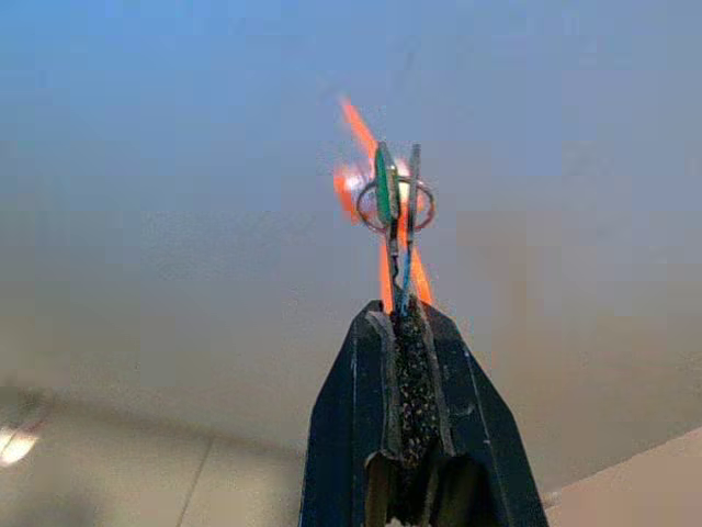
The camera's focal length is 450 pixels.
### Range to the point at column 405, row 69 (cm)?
about 17.3 centimeters

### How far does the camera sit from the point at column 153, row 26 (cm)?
about 18.6 centimeters

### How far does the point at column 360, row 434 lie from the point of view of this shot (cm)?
about 6.9 centimeters

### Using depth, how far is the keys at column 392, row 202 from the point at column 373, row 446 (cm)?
about 6.3 centimeters

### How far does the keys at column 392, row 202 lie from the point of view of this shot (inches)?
about 4.4 inches

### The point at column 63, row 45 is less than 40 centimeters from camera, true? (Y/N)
Y

